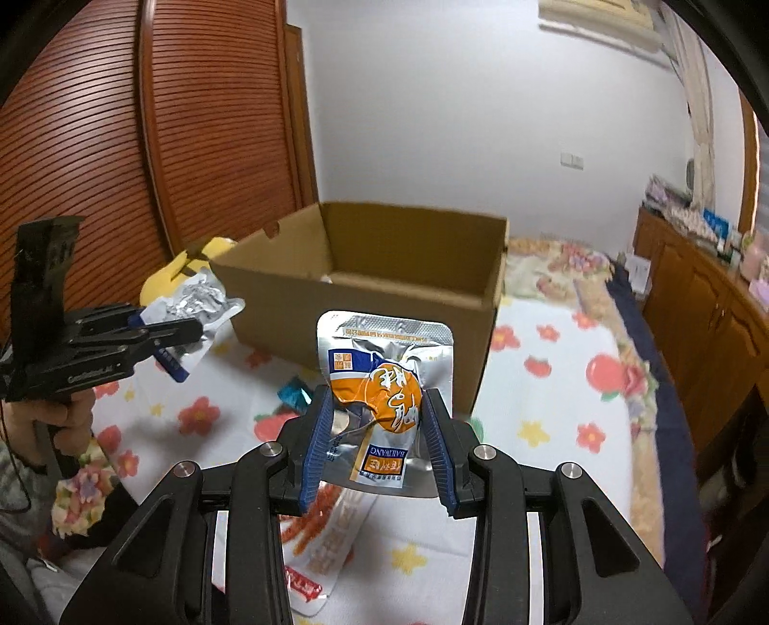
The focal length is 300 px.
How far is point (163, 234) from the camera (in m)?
0.757
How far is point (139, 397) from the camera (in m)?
0.283
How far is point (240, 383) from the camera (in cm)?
30.9
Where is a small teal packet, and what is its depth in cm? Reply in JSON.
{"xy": [293, 392], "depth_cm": 26.9}
